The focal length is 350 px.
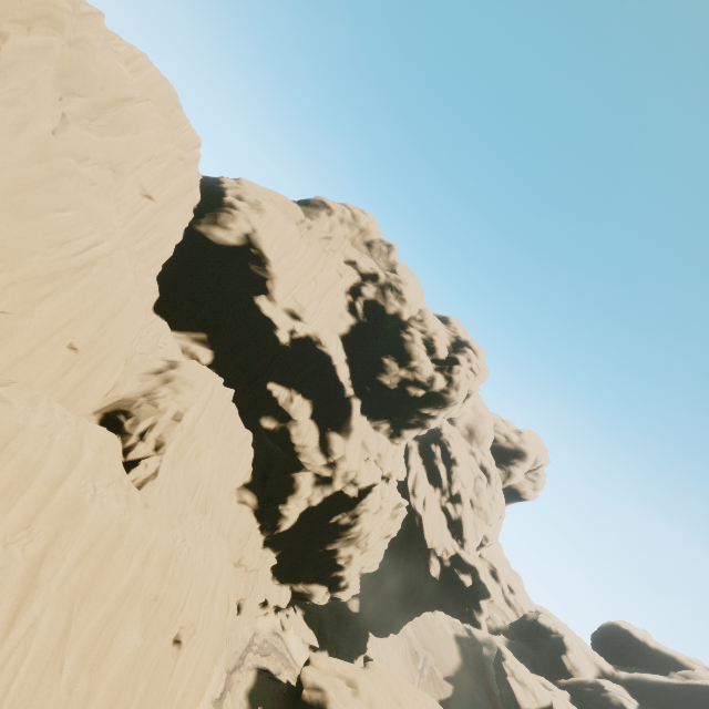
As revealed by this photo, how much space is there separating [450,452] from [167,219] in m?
53.2

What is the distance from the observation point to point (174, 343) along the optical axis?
30516 mm

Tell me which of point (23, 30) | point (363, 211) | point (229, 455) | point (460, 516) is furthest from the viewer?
point (460, 516)

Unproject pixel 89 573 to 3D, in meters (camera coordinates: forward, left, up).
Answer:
(10.02, 7.50, -6.19)

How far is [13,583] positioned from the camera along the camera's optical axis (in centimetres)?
813

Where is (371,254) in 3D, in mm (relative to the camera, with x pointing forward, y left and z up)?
(48281, -2339, 13655)

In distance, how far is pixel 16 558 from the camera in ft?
27.8

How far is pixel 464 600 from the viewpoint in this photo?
4953cm

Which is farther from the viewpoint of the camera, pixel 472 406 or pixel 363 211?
pixel 472 406

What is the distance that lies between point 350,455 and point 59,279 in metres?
27.9

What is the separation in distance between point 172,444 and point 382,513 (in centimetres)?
2411

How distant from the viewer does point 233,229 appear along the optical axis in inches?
1287

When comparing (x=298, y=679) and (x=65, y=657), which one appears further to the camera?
(x=298, y=679)

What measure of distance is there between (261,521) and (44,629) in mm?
24873

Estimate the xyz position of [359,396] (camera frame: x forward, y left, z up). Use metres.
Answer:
(38.28, -0.54, -4.49)

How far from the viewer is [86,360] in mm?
15328

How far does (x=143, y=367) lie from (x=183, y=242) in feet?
48.7

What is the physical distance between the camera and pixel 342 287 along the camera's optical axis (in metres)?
42.3

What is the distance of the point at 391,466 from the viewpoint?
39.6 metres

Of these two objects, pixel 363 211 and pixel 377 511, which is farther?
pixel 363 211

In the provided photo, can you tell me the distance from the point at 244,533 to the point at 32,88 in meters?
30.2

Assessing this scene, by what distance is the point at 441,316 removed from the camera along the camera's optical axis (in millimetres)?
52219

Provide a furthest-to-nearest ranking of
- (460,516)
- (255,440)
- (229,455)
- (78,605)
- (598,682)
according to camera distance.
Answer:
(598,682) > (460,516) > (255,440) > (229,455) > (78,605)
